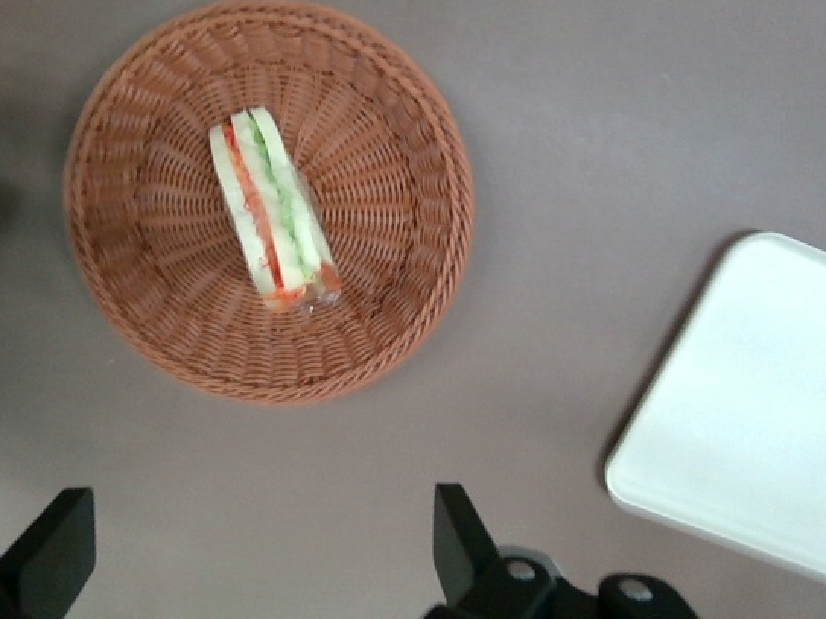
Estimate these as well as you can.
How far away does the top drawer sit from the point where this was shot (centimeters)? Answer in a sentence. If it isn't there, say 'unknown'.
unknown
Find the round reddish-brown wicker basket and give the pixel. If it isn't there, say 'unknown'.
(148, 148)
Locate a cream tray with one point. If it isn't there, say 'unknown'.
(747, 422)
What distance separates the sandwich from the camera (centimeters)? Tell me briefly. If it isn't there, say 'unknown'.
Somewhere near 37.2 cm.
